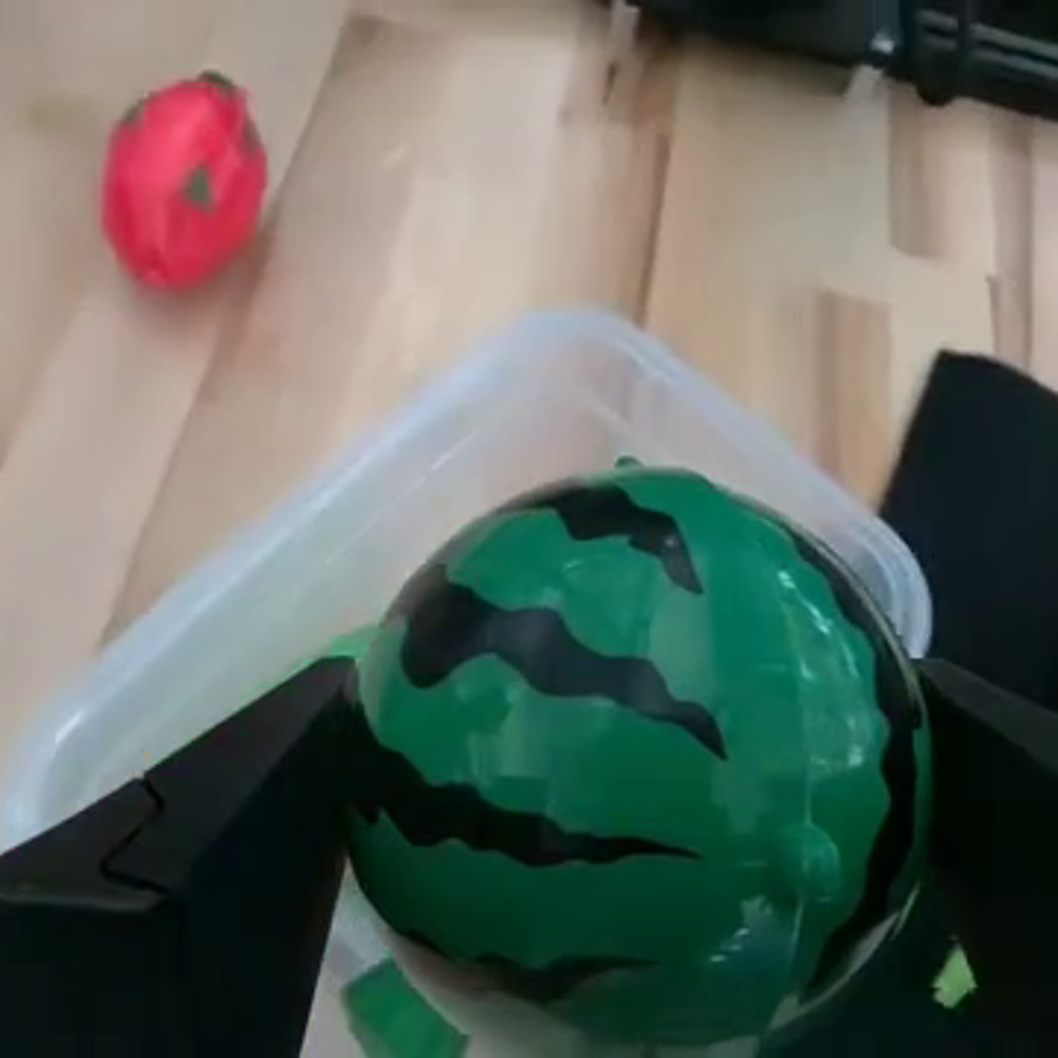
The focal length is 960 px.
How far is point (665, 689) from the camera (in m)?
0.08
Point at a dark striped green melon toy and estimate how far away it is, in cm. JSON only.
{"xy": [642, 774], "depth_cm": 8.1}
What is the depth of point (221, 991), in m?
0.07
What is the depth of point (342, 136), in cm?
35.5
